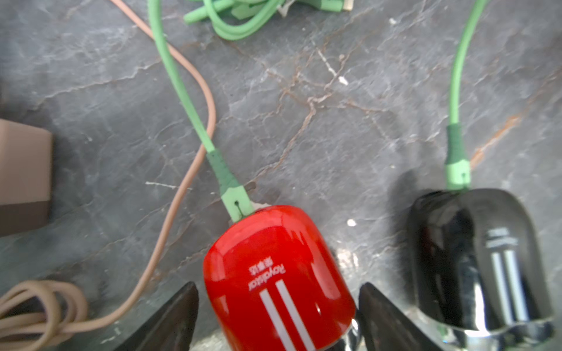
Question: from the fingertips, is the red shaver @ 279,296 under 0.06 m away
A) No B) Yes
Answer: B

